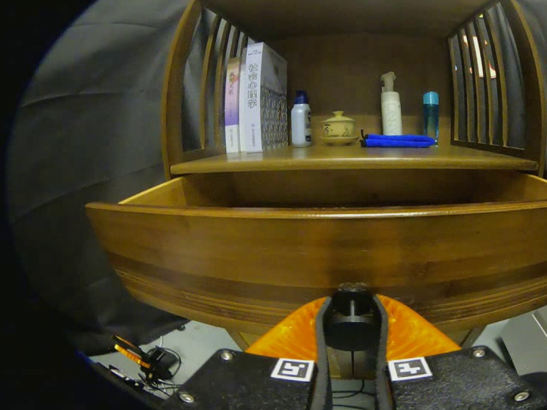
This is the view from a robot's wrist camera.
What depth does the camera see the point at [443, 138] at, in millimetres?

Roughly 486 millimetres.

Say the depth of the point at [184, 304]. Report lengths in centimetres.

Estimated at 20 centimetres.

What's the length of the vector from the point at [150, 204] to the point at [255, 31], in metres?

Best guess: 0.55 metres.

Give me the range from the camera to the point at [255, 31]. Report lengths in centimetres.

About 48 centimetres from the camera.

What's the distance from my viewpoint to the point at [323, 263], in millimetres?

Depth: 141 millimetres.

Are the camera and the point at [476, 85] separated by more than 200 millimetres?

Yes

